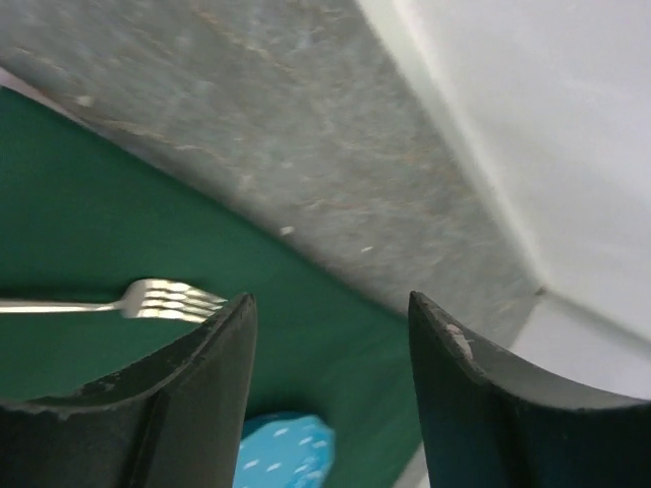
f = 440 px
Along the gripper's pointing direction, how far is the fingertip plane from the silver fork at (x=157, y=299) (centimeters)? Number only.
6.7
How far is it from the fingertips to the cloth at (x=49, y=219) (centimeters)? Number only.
15.0
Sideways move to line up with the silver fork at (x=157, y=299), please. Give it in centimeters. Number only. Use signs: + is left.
10.9
